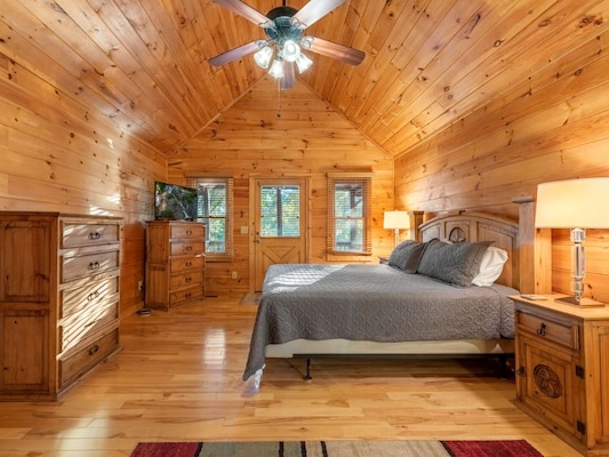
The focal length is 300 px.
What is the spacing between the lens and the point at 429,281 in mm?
2708

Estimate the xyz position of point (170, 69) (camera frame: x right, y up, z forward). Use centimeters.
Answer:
(-149, 176, 327)

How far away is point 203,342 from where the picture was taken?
2992mm

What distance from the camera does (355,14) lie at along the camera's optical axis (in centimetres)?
299

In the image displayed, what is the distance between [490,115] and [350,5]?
1.74 meters

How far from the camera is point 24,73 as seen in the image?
2.23 m

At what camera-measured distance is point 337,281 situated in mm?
2721

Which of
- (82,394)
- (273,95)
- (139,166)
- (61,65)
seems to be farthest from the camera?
(273,95)

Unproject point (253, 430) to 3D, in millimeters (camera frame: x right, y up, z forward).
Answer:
(-301, -1162, 1727)

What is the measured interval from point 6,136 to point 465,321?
143 inches

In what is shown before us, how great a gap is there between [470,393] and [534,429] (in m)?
0.39

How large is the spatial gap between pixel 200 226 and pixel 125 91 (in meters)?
2.18

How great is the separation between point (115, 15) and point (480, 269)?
3.56 m

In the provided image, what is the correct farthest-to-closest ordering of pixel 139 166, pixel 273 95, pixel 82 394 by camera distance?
1. pixel 273 95
2. pixel 139 166
3. pixel 82 394

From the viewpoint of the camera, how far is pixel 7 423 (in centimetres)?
171

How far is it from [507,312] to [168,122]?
4498 millimetres

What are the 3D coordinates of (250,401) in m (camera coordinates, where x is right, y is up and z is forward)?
(-0.36, -1.16, 2.00)

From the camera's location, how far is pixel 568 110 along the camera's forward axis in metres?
2.21

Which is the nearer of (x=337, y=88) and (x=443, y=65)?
(x=443, y=65)

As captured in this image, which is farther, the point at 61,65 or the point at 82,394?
the point at 61,65

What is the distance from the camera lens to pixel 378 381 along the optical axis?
2.32m

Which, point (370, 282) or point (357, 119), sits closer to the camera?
point (370, 282)

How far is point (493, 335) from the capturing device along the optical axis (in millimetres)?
2299
